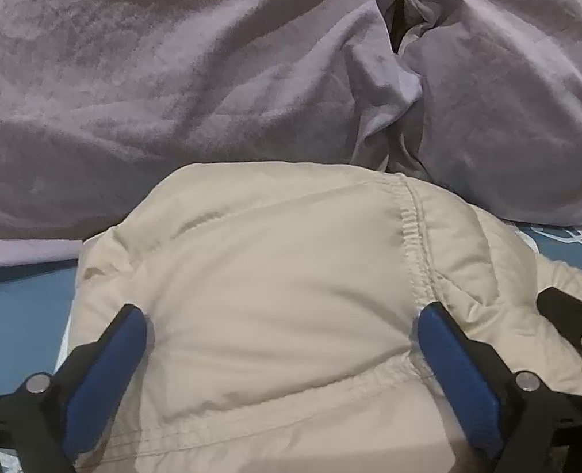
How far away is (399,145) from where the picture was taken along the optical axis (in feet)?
0.99

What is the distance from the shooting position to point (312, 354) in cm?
10.2

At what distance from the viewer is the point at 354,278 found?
11.5 cm

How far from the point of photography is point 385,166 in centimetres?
30.5

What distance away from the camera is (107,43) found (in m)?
0.18

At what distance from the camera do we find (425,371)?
0.337 feet

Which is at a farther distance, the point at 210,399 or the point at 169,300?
the point at 169,300

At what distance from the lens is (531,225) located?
33.2 cm

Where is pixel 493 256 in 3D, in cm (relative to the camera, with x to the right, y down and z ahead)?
(8.9, 1.0, 13.7)

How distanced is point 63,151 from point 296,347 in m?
0.20

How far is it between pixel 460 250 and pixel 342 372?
69 mm

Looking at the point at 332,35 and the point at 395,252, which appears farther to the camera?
the point at 332,35

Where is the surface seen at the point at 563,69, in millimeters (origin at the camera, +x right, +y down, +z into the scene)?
(249, -146, 221)

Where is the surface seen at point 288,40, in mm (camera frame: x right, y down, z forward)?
(-1, -137, 221)

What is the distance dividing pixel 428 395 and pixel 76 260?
27.3cm

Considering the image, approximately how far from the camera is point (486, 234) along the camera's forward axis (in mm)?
145

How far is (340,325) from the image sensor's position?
107 mm

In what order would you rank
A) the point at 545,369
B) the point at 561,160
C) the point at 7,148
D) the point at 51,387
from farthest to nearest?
the point at 561,160 > the point at 7,148 > the point at 545,369 > the point at 51,387

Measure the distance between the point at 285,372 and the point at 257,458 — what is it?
2.8cm

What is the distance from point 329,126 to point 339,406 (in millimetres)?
216

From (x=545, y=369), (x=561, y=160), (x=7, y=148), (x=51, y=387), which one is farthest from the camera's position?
(x=561, y=160)

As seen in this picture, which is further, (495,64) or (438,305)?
(495,64)

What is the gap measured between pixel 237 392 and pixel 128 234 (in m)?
0.08
